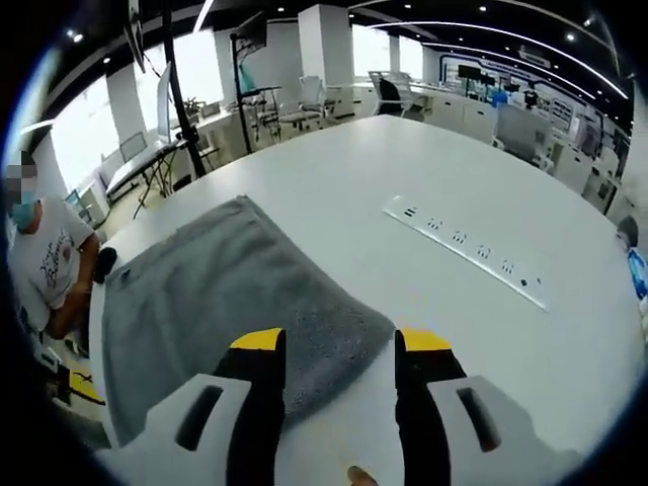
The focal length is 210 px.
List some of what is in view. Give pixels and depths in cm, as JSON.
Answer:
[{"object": "towel", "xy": [213, 304], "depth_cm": 21.2}]

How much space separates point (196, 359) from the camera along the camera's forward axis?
15.9cm

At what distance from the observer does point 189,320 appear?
19.5 centimetres

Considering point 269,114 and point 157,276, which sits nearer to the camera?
point 157,276

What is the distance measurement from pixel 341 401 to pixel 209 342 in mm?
146

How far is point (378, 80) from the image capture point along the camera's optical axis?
1823 mm

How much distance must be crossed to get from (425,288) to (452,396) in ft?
0.58

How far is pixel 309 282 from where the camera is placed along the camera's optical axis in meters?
0.23

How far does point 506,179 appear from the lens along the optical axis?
1.269ft

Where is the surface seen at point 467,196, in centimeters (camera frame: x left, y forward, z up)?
(-24.4, 33.5, 7.3)

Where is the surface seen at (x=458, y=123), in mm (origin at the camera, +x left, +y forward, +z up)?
(-1377, 1853, 1269)

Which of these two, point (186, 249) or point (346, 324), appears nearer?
point (346, 324)

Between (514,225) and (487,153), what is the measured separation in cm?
37.8

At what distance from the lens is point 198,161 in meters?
0.65

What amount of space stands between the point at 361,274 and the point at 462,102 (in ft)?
8.38

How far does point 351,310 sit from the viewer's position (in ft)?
0.66

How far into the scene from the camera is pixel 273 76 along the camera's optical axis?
333.3 centimetres

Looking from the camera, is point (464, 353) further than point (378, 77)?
No
